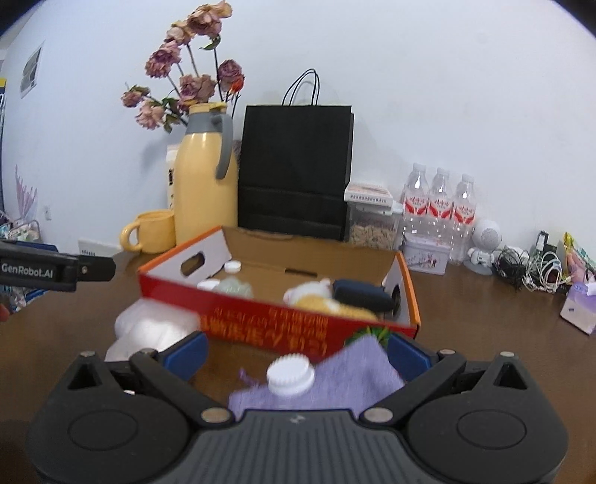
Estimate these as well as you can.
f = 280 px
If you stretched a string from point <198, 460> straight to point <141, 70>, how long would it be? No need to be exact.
43 inches
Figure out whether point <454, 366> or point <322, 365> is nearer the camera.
point <454, 366>
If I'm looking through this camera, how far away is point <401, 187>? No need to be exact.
25 inches
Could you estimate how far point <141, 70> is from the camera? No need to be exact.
26 inches
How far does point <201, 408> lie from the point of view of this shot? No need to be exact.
2 inches
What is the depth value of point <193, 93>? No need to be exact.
18 inches
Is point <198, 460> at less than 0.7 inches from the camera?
nope
